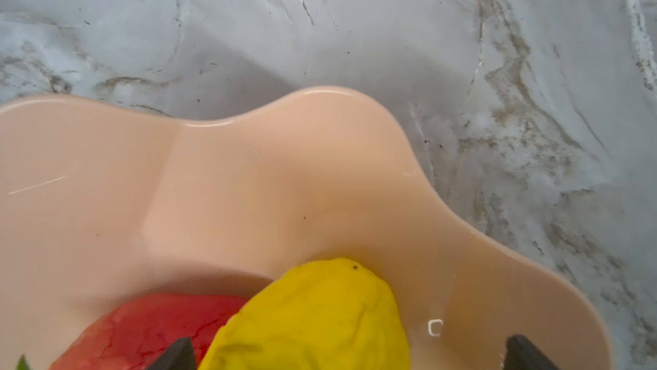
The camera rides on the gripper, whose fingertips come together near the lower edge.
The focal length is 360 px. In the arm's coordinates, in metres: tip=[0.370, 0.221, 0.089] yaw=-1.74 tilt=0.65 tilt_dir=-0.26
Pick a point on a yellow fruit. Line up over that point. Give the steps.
Yellow fruit: at (304, 366)
Where the gripper would land: (347, 353)
Error right in the image ~ -0.011 m
Error up in the image ~ -0.001 m
Image right, in the arm's axes = (cos(yaw), sin(yaw)) = (cos(-1.74), sin(-1.74)) = (-0.168, -0.986)
Image up, in the arm's axes = (-sin(yaw), cos(yaw)) = (0.986, -0.168)
Move = error right * image right + error up * image up = -0.011 * (-0.168, -0.986) + (-0.001) * (0.986, -0.168) = (0.001, 0.011) m
Target = tip + move = (0.370, 0.221) + (0.001, 0.011) = (0.371, 0.232) m
Distance to move = sqrt(0.001**2 + 0.011**2) = 0.011 m
Lined up before the move (within 0.02 m)? 0.011 < 0.02, so yes
